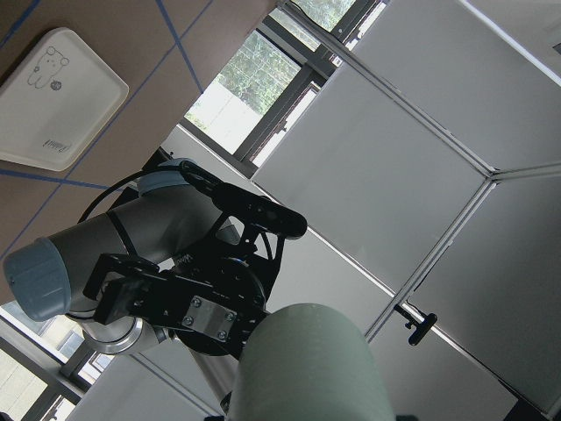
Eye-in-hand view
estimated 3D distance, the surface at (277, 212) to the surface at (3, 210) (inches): 25.9
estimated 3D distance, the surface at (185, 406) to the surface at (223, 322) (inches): 68.9
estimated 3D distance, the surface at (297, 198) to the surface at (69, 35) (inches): 54.8
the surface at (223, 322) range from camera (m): 0.255
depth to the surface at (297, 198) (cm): 190.4
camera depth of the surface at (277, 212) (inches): 13.7
